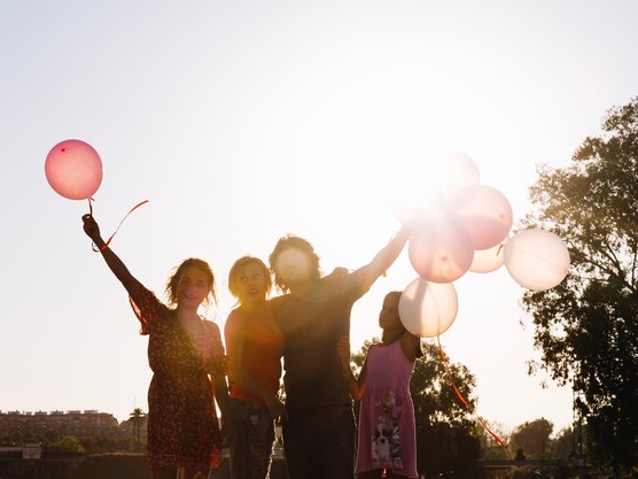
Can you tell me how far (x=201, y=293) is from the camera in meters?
4.67

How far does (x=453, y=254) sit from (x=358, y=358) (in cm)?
4547

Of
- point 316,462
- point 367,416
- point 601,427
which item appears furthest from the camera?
point 601,427

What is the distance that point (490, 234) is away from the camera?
15.3 feet

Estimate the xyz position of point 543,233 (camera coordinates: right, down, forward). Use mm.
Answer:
(1548, -39, 5133)

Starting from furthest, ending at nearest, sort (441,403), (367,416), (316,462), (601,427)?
1. (441,403)
2. (601,427)
3. (367,416)
4. (316,462)

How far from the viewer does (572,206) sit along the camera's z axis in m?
24.0

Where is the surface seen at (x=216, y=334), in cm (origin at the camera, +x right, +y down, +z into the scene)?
(-65, 60, 468)

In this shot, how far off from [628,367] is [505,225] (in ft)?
62.5

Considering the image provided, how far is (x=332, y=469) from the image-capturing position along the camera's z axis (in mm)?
4102

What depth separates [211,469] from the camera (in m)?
4.41

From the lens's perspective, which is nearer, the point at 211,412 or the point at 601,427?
the point at 211,412

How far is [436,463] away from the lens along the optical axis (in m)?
48.9

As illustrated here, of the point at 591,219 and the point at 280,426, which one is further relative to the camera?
the point at 591,219

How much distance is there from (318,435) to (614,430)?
20397mm

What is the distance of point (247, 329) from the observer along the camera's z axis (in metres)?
4.39

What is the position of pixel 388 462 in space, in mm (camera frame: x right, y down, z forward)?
(445, 1429, 4773)

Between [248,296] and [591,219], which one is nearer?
[248,296]

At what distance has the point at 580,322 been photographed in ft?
74.4

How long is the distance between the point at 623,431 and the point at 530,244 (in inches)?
755

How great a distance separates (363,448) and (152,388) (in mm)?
1514

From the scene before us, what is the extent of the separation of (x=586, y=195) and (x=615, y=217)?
3.64ft

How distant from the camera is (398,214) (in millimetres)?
4727
